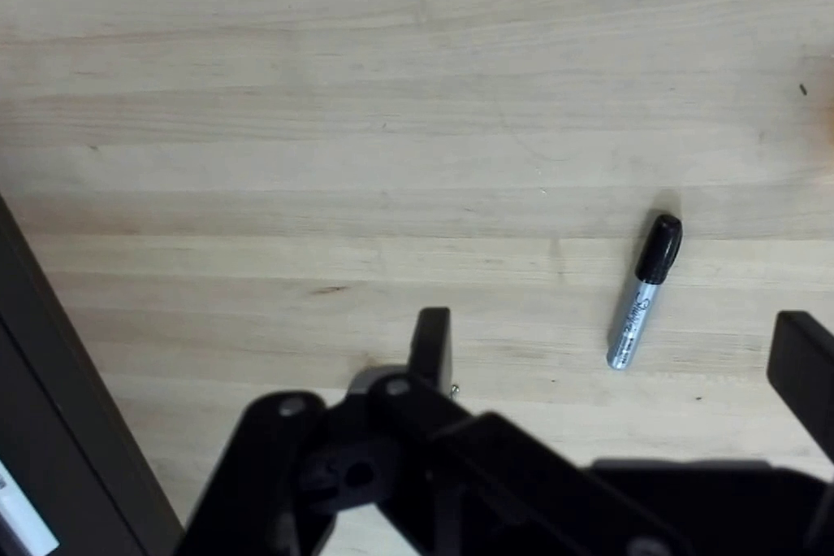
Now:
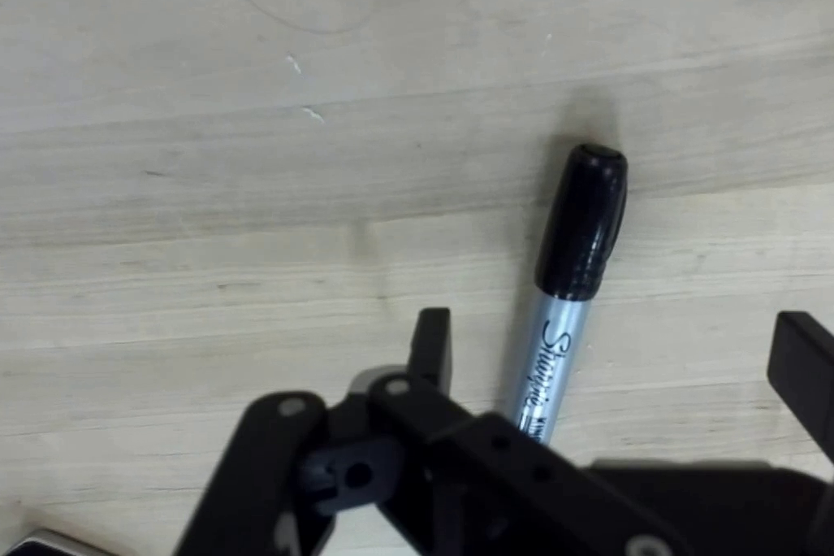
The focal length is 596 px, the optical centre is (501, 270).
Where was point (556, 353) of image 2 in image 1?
[642, 307]
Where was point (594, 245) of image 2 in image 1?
[663, 259]
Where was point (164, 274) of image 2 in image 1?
[462, 253]
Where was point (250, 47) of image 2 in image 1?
[521, 163]
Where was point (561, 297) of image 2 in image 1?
[646, 282]
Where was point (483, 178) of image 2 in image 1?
[615, 224]
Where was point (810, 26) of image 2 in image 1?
[772, 172]
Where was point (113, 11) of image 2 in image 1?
[468, 147]
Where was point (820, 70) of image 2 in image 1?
[777, 190]
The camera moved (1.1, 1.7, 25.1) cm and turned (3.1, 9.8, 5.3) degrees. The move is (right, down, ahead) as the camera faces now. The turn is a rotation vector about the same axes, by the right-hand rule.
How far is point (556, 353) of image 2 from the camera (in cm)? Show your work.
Match in image 1: (642, 307)
Lens distortion: small
With the camera's turn undone = (642, 307) rotated by (-3.1, -9.8, -5.3) degrees = (542, 330)
Disparity in y = 330 - 353 = -23 px
Pixels from centre = 330 - 270 = 60 px
Depth = (focal length * move down - pixels from centre * move ahead) / disparity = (596 * 1.7 - 60 * 25.1) / (-23) = (1013.2 - 1506) / (-23) = -492.8 / (-23) = 21.4 cm
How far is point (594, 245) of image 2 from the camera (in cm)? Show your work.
Match in image 1: (663, 259)
Lens distortion: small
With the camera's turn undone = (663, 259) rotated by (-3.1, -9.8, -5.3) degrees = (557, 281)
Disparity in x = 557 - 594 = -37 px
Pixels from centre = 557 - 501 = 56 px
Depth = (focal length * move right - pixels from centre * move ahead) / disparity = (596 * 1.1 - 56 * 25.1) / (-37) = (655.6 - 1405.6) / (-37) = -750 / (-37) = 20.3 cm
